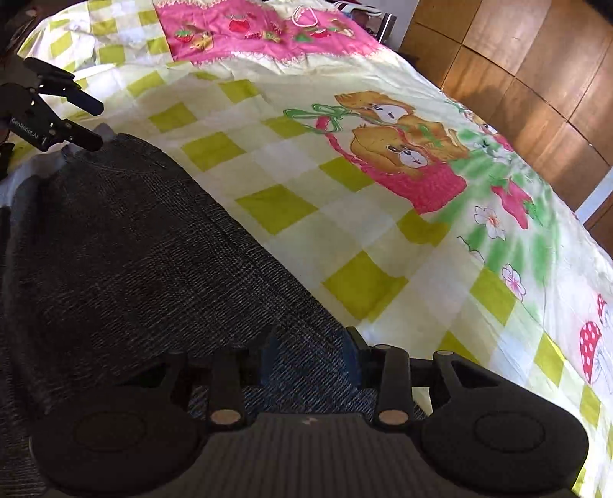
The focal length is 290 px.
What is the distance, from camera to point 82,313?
0.477ft

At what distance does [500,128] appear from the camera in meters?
1.399

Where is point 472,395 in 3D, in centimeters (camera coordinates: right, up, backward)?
(4.1, -3.3, -5.8)

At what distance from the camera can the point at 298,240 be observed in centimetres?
22.9

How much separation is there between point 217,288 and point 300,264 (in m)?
0.066

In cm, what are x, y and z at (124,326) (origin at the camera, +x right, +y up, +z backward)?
(-11.8, -3.9, -15.2)

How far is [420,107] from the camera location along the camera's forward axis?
20.60 inches

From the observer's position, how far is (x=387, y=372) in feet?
0.253

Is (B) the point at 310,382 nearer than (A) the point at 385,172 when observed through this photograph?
Yes

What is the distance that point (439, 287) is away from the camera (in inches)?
9.22

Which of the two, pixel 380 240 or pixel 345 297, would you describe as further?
pixel 380 240

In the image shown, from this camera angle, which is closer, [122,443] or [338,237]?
[122,443]

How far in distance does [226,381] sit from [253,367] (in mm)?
16

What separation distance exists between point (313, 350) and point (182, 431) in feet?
0.436

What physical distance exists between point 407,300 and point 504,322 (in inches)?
4.76

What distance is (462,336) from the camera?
21.2 cm

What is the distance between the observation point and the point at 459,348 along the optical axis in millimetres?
204
